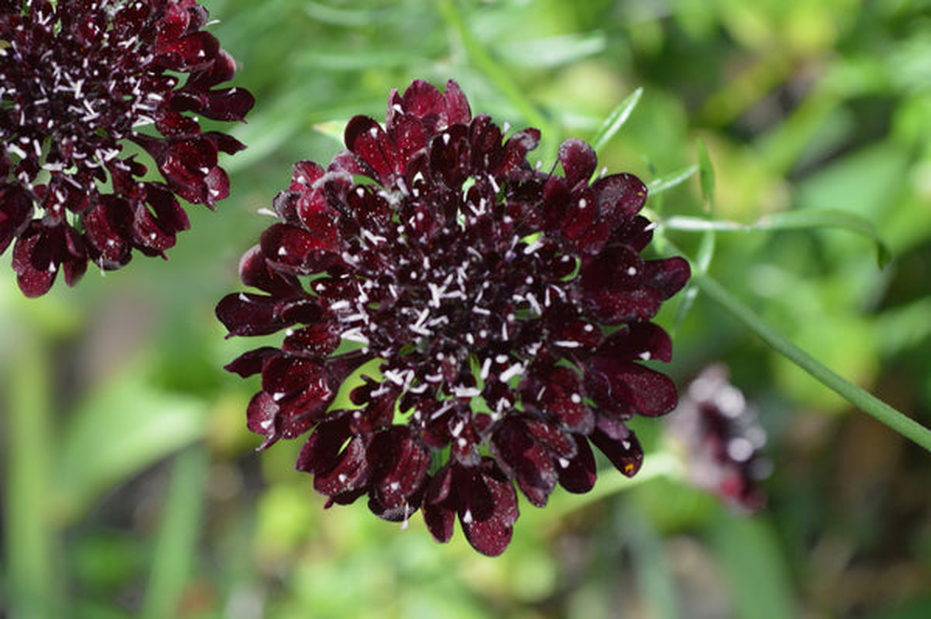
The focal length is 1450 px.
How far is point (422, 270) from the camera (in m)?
0.146
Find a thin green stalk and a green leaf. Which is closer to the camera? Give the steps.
Thin green stalk: pixel (622, 483), depth: about 22.9 cm
Green leaf: pixel (790, 222), depth: about 15.9 cm
Compare the depths: 15.9 < 22.9
Closer to the camera: green leaf
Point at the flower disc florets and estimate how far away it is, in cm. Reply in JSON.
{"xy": [455, 318], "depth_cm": 14.7}
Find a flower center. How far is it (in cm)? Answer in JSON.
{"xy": [452, 295], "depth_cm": 14.5}
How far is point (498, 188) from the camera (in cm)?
14.6
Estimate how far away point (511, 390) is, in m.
0.144
